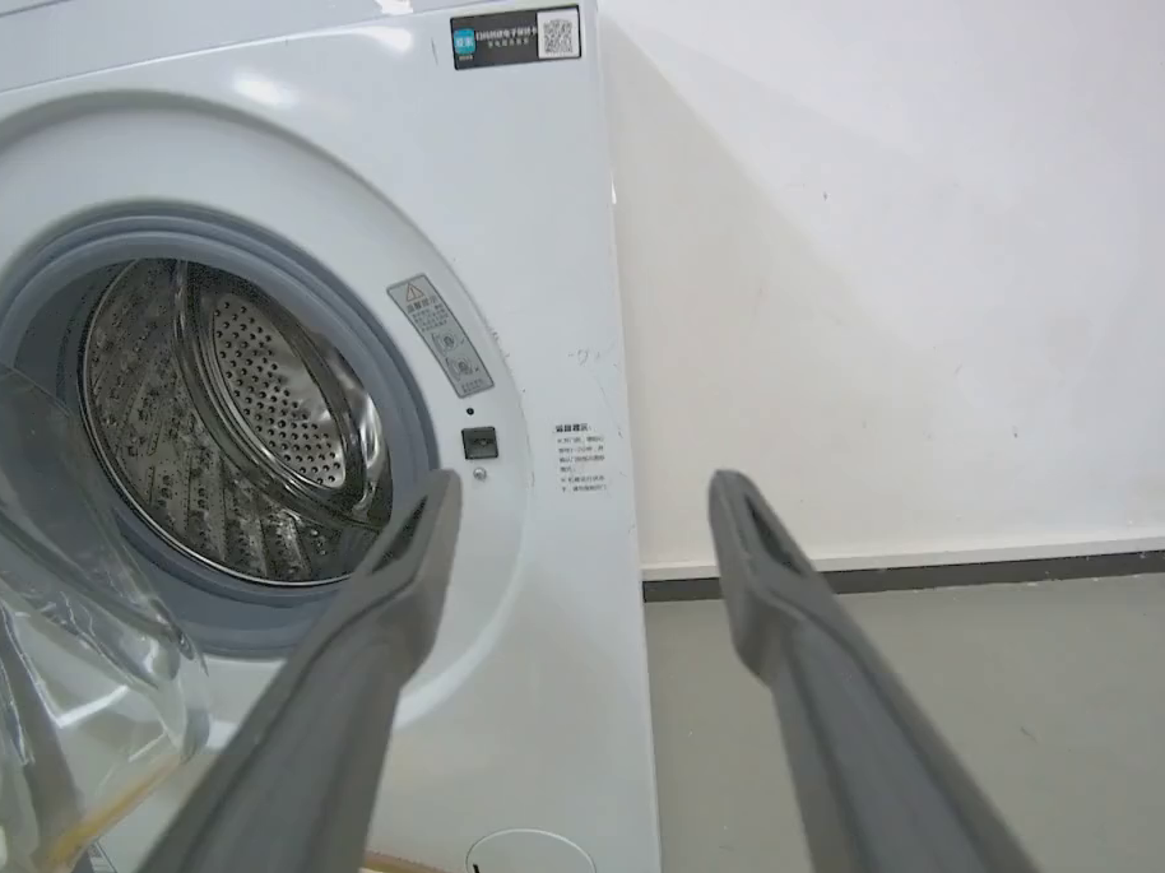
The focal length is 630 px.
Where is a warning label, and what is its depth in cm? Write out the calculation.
Position in the image: (441, 335)
Endpoints: (405, 280), (481, 392)
Size in the image = sqrt((481 - 405)**2 + (392 - 280)**2) = 135 px
True size ~ 8.3 cm
Depth = focal length * true size / size in the image = 630 * 8.3 / 135 = 38.7 cm
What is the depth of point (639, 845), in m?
0.531
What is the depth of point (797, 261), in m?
0.822
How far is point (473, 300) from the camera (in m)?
0.371
